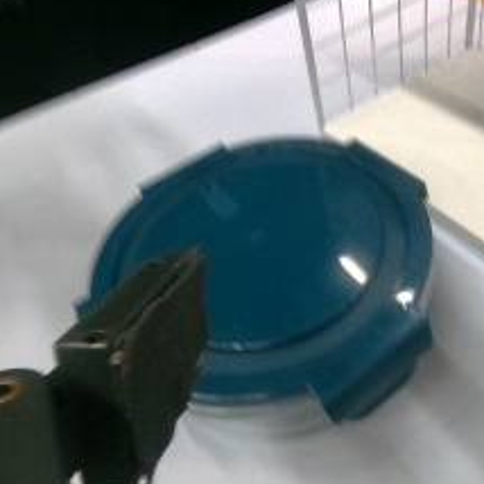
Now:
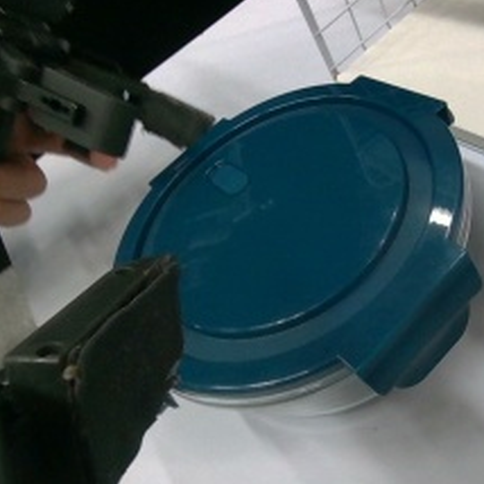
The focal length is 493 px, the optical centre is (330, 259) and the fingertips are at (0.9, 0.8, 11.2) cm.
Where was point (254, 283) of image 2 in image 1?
[238, 306]
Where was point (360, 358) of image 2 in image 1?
[323, 389]
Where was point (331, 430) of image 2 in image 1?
[268, 450]
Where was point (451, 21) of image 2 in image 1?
[431, 104]
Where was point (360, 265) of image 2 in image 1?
[333, 310]
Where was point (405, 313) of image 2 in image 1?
[371, 358]
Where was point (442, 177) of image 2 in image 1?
[414, 248]
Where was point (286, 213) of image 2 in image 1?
[275, 249]
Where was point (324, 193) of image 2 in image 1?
[313, 238]
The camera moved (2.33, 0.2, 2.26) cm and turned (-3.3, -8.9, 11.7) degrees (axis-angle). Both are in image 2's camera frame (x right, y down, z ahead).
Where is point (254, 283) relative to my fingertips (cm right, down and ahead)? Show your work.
Same point in image 1: (238, 306)
Lens distortion: small
With the camera's turn undone = (238, 306) rotated by (3.3, 8.9, -11.7) degrees = (324, 287)
Disparity in x = 324 - 254 = 70 px
Pixels from centre = 324 - 330 = -6 px
Depth = (focal length × move right - pixels from centre × move ahead) / disparity = (493 × 2.33 - (-6) × 2.26) / 70 = (1148.69 - (-13.56)) / 70 = 1162.25 / 70 = 16.6 cm
Right of the camera = (x - centre x) × depth / focal length = (254 - 330) × 16.6 / 493 = -2.6 cm
Down from the camera = (y - centre y) × depth / focal length = (283 - 259) × 16.6 / 493 = 0.8 cm
From the fingertips = (right, down, depth) - fingertips = (-2.6, 0.8, 16.6) - (0.9, 0.8, 11.2) = (-3.5, 0.0, 5.4) cm
Would the fingertips close on that exact spot? no
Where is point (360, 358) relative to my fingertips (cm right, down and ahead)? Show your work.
Same point in image 1: (323, 389)
Lens distortion: small
With the camera's turn undone = (323, 389) rotated by (3.3, 8.9, -11.7) degrees = (423, 352)
Disparity in x = 423 - 360 = 63 px
Pixels from centre = 423 - 330 = 93 px
Depth = (focal length × move right - pixels from centre × move ahead) / disparity = (493 × 2.33 - 93 × 2.26) / 63 = (1148.69 - 210.18) / 63 = 938.51 / 63 = 14.9 cm
Right of the camera = (x - centre x) × depth / focal length = (360 - 330) × 14.9 / 493 = 0.9 cm
Down from the camera = (y - centre y) × depth / focal length = (358 - 259) × 14.9 / 493 = 3.0 cm
From the fingertips = (right, down, depth) - fingertips = (0.9, 3.0, 14.9) - (0.9, 0.8, 11.2) = (0.0, 2.2, 3.7) cm
Would the fingertips close on that exact spot? no
